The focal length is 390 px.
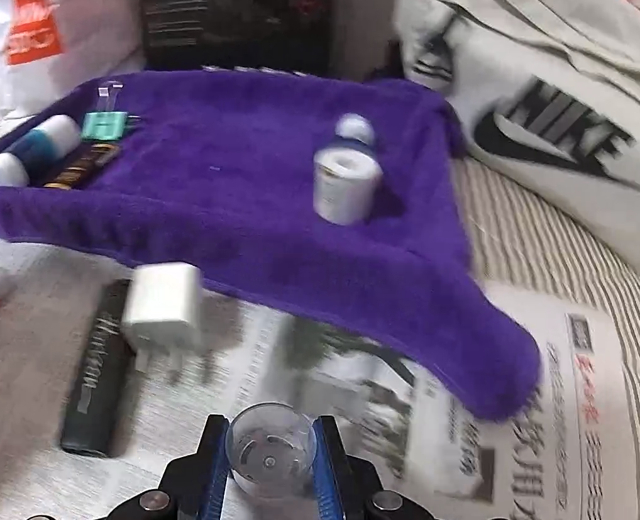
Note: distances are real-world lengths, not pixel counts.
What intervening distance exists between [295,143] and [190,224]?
146 mm

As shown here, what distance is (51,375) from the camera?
0.423ft

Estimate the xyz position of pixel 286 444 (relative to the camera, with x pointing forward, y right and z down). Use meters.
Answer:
(0.118, -0.010, 0.061)

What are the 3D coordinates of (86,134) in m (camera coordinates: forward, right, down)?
(0.276, -0.192, -0.116)

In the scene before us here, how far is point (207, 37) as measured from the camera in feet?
1.16

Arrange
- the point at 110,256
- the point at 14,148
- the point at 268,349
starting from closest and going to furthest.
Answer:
the point at 268,349 < the point at 110,256 < the point at 14,148

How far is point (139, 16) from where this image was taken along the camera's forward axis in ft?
1.14

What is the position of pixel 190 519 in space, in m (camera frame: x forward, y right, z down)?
(0.062, -0.025, 0.052)

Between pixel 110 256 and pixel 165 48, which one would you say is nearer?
pixel 110 256

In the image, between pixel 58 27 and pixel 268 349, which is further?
pixel 58 27

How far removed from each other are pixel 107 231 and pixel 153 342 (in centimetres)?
6.3

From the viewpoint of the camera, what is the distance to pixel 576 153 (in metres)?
0.22

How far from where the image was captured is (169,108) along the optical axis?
1.040ft

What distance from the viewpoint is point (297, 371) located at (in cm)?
14.5

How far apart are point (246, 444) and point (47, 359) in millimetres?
99

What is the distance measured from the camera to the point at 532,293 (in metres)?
0.19

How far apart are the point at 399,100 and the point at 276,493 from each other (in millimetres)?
283

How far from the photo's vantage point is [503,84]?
0.785 ft

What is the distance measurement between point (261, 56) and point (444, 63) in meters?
0.19

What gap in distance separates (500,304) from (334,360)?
9.2 centimetres

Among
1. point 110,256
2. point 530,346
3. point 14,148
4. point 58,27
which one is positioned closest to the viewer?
point 530,346

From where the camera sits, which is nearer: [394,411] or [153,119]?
[394,411]

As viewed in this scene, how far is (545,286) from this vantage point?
0.650ft
